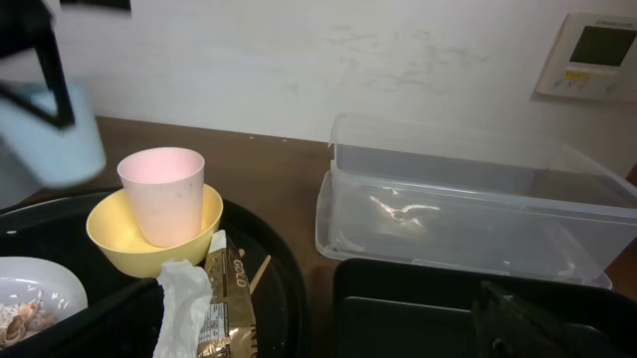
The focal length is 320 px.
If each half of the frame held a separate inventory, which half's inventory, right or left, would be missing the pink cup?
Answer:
right
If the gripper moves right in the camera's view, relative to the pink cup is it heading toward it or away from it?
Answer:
away from it
